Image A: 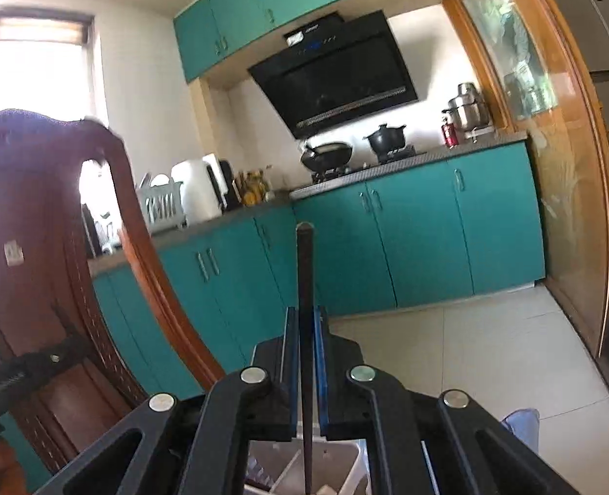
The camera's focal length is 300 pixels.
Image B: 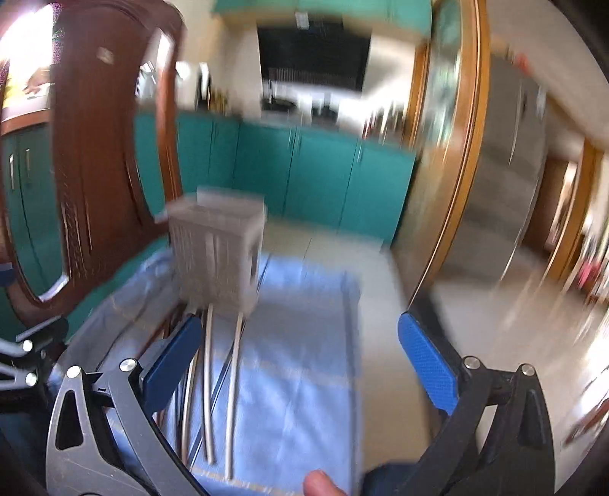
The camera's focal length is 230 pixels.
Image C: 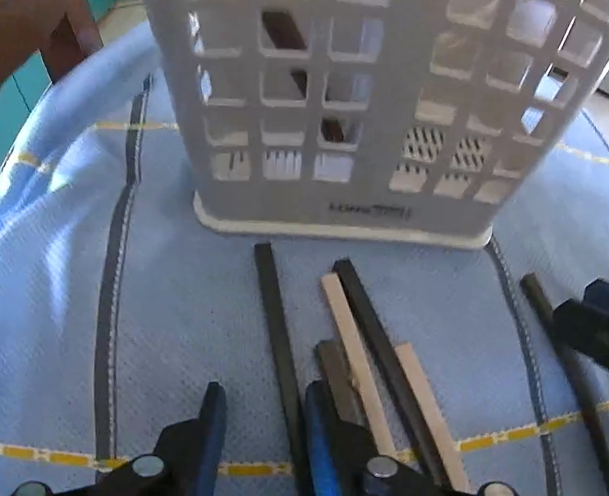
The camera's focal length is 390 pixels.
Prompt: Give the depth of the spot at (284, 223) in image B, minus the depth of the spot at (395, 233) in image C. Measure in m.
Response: 1.71 metres.

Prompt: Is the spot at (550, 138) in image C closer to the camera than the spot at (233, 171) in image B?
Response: Yes.

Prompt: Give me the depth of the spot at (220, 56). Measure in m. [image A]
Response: 1.67 metres.

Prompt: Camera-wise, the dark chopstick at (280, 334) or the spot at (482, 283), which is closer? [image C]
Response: The dark chopstick at (280, 334).

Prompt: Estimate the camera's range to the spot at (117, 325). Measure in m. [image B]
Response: 0.29 metres.

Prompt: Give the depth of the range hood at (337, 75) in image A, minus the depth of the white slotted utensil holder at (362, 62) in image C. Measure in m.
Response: 1.57 metres.

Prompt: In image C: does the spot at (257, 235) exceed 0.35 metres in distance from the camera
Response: No.

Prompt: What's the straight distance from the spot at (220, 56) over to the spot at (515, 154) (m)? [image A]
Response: 1.89 metres.

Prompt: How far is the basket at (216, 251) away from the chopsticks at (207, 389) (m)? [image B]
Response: 0.19 metres.

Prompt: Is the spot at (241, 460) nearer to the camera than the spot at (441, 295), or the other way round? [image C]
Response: The spot at (241, 460).

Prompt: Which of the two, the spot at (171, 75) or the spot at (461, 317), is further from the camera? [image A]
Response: The spot at (171, 75).

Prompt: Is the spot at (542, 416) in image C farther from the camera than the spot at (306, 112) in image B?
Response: No.

